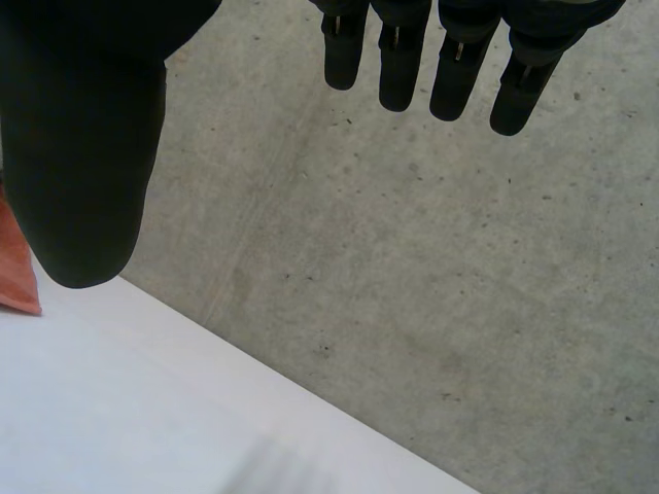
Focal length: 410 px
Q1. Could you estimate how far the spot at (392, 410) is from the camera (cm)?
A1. 64.9 centimeters.

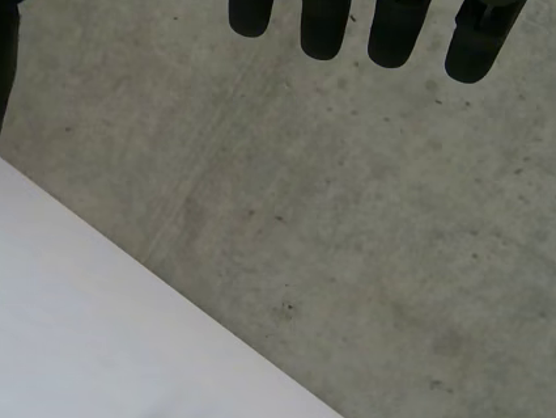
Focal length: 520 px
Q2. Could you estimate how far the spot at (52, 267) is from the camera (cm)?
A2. 55.7 centimeters.

